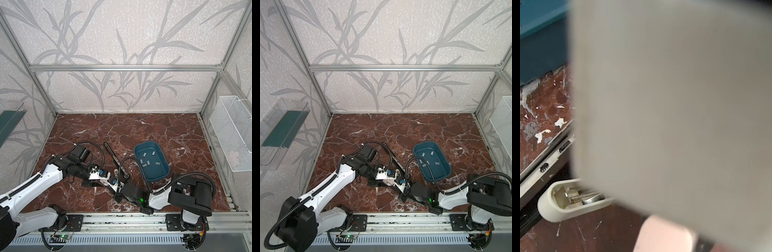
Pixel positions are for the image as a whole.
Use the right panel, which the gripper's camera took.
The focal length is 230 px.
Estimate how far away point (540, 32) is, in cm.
19.3
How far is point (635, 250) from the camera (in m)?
0.09
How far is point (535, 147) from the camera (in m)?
0.23
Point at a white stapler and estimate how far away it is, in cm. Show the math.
Location: (564, 201)
Edges: (567, 180), (578, 215)
Size in pixels = sqrt((578 - 567)^2 + (215 - 180)^2) = 37 px
Actual size ≈ 2.5 cm
Distance from the camera = focal length * actual size / size in pixels = 230 * 2.5 / 37 = 15.5 cm
